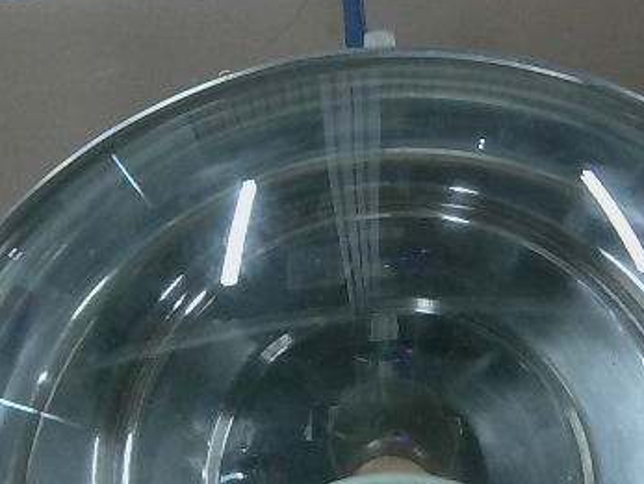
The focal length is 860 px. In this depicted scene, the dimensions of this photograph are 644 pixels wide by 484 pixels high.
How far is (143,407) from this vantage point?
0.813ft

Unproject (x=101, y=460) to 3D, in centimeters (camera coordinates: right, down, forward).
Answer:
(-6.3, 6.2, 24.2)

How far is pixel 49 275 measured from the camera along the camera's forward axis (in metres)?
0.213

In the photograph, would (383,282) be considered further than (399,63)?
Yes

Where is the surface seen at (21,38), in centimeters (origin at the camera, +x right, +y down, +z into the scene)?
(-12.1, -8.2, 35.6)

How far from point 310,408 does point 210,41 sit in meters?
0.162

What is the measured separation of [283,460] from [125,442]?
49 millimetres

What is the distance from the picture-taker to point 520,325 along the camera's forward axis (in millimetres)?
248

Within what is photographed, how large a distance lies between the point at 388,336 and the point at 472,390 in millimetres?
31

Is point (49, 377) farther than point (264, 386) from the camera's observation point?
No

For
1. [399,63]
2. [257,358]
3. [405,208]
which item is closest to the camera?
[399,63]

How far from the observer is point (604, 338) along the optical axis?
239 mm

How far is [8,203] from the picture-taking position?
352mm

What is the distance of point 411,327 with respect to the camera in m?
0.253

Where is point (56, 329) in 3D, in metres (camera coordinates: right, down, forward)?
(-0.068, 0.022, 0.220)

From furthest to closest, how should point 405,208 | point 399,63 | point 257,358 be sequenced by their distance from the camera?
point 257,358 > point 405,208 > point 399,63

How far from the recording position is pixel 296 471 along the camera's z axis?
262 mm

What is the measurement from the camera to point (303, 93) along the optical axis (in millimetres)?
211

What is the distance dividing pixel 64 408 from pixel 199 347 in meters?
0.041

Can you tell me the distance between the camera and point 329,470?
0.262 m

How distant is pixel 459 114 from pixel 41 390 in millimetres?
128

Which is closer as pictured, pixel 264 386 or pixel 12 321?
pixel 12 321
